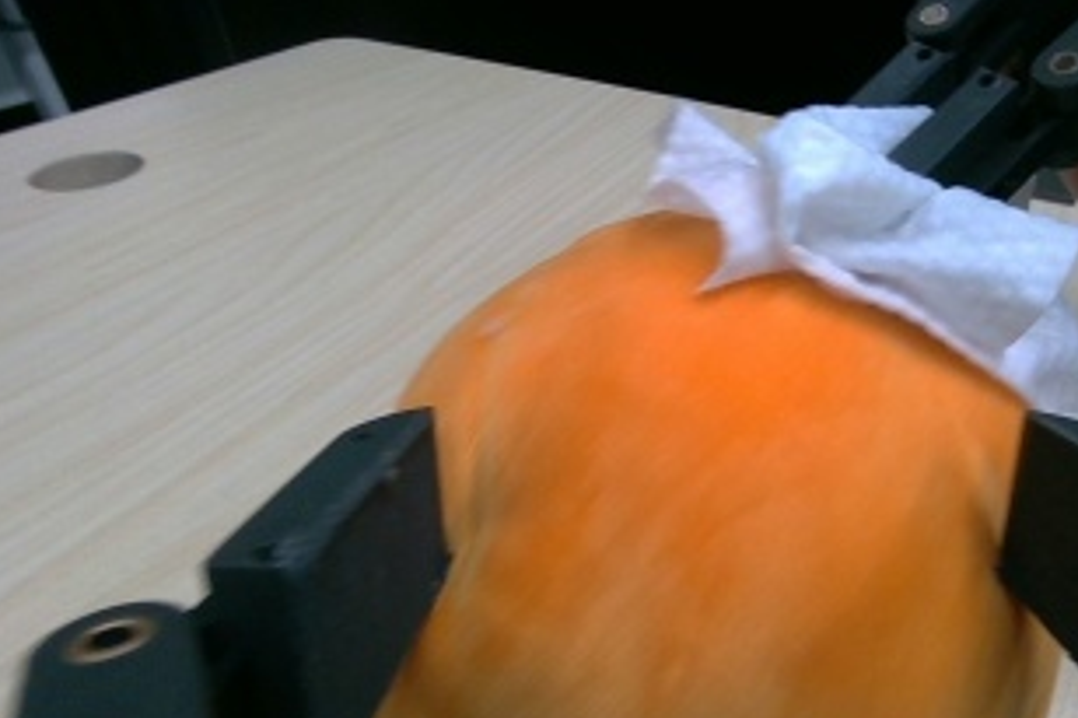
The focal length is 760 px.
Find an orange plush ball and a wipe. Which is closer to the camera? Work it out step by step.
Orange plush ball: pixel (733, 642), depth ≈ 7.8 cm
Wipe: pixel (918, 246), depth ≈ 11.1 cm
Depths: 7.8 < 11.1
Closer: orange plush ball
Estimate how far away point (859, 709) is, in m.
0.079
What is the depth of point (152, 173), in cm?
37.6
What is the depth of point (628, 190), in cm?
36.9
